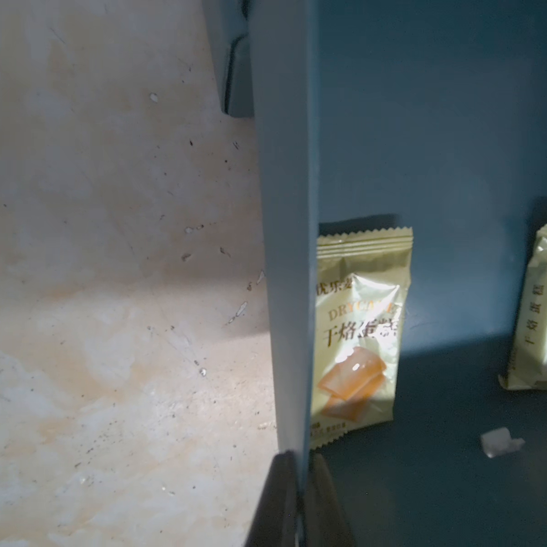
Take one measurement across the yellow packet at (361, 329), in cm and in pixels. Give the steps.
True size ≈ 7.1 cm
Endpoints: (358, 428), (365, 231)
Apparent size = √((365 - 358)² + (428 - 231)²) = 197 px
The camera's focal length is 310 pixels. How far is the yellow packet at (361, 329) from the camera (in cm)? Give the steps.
Distance = focal length · true size / apparent size = 310 · 7.1 / 197 = 11.2 cm
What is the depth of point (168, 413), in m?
0.186
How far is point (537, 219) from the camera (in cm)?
13.3
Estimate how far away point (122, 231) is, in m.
0.165
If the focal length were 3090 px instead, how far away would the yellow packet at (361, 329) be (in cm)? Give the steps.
Distance = focal length · true size / apparent size = 3090 · 7.1 / 197 = 111.4 cm
